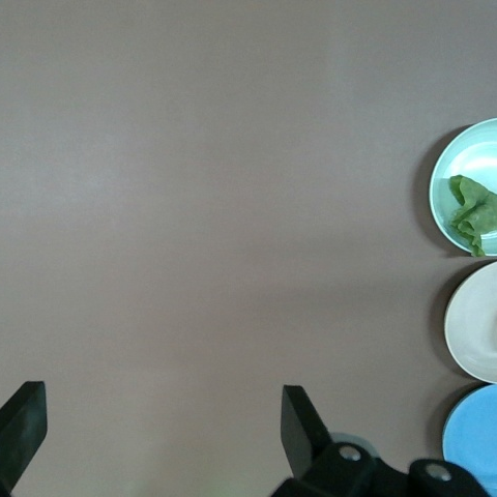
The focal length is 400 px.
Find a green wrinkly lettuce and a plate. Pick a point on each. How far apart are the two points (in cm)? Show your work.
Green wrinkly lettuce: at (484, 211), depth ≈ 58.1 cm
Plate: at (481, 308), depth ≈ 61.5 cm
Offset across the image ≈ 14.7 cm
Depth offset = 61.5 − 58.1 = 3.4 cm
Total distance = √(offset across the image² + depth offset²) = √(14.7² + 3.4²) = 15.1 cm
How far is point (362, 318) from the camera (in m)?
0.629
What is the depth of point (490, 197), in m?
0.582
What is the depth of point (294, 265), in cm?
62.0
